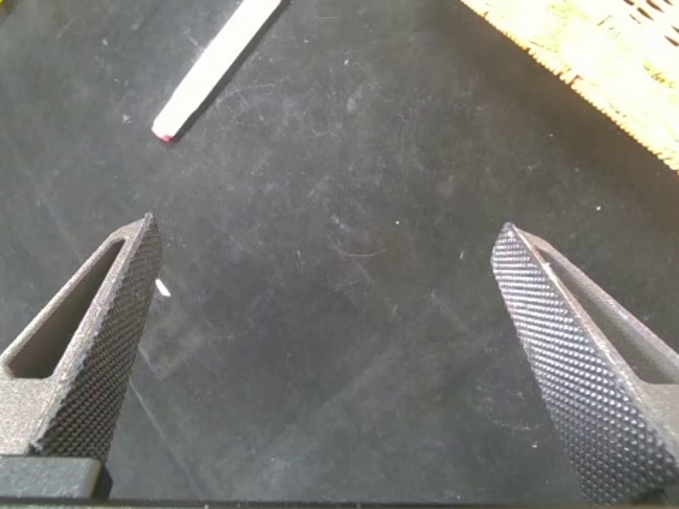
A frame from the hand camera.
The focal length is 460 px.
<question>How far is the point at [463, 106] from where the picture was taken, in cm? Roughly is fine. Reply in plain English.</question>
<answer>The distance from the camera to the point at [463, 106] comes out to 28 centimeters.</answer>
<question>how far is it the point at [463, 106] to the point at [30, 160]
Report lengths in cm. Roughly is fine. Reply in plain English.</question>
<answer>From the point at [463, 106] to the point at [30, 160] it is 33 centimeters.</answer>
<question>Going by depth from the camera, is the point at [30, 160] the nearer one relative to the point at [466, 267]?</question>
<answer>No</answer>
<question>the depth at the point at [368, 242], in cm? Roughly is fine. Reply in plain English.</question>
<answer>The distance between the lens and the point at [368, 242] is 28 centimeters.</answer>
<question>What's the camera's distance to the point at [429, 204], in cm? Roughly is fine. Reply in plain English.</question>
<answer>From the lens, the point at [429, 204] is about 28 centimeters away.</answer>
